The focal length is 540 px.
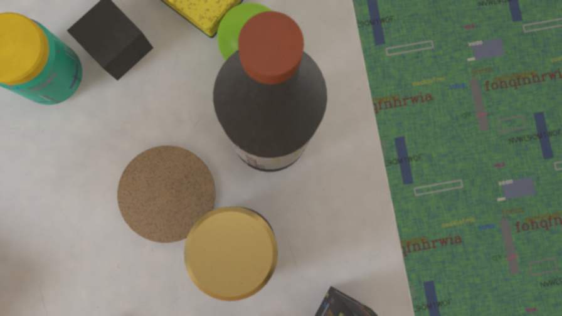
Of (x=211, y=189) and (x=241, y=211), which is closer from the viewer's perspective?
(x=241, y=211)

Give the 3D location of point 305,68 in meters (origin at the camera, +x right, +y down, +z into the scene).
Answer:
(0.015, -0.054, 0.328)

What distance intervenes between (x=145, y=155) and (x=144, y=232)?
76 millimetres

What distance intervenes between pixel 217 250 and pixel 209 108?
0.17 m

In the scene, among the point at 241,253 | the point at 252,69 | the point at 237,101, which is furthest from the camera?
the point at 241,253

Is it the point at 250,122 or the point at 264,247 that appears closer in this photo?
the point at 250,122

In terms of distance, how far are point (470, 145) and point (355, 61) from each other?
40.96 inches

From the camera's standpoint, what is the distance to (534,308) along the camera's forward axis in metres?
1.46

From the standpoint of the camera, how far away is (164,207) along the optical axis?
1.745ft

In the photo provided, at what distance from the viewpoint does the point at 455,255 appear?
1.46 meters

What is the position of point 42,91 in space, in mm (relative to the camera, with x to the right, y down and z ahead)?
(-215, -60, 491)

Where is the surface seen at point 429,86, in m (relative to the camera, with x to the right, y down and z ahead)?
(0.411, -0.199, 1.505)

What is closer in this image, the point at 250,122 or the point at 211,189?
the point at 250,122

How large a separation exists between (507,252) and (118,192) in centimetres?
123.1

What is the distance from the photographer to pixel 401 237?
4.804 ft

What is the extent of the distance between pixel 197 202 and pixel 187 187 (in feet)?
0.06

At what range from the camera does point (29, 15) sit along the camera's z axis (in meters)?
0.55

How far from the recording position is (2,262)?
52.7 cm

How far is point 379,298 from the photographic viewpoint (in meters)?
0.53

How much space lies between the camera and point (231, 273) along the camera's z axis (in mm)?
423

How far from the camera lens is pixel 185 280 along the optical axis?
0.53 m

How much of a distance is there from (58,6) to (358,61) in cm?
31.1

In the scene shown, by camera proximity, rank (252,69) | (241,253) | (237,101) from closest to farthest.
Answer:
(252,69) → (237,101) → (241,253)
